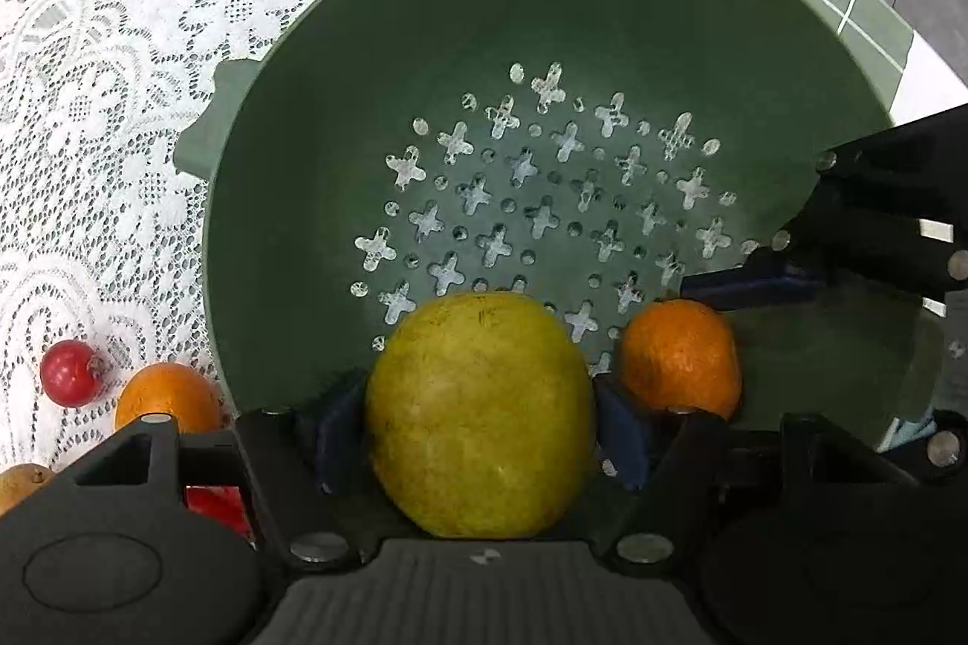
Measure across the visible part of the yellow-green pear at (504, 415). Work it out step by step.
Real span ≈ 5.9 cm
Opposite edges: (365, 415), (594, 415)
Span in the image = 594 − 365 = 229 px
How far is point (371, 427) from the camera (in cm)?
13.7
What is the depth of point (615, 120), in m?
0.223
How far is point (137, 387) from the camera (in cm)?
16.6
